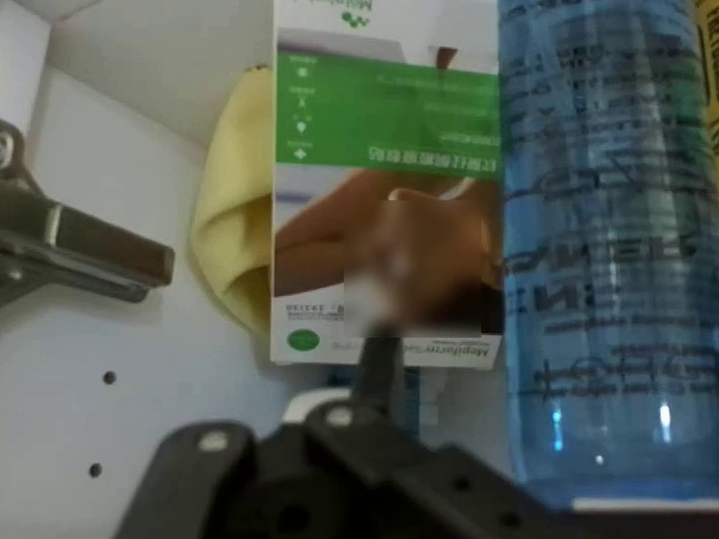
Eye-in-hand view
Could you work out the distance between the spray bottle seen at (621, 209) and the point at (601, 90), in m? 0.026m.
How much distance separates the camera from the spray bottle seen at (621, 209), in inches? 5.1in.
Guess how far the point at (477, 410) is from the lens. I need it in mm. 357mm.
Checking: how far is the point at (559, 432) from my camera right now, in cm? 12.4cm.
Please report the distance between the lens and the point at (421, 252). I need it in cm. 26.2cm.
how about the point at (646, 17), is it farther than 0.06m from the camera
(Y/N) Y.
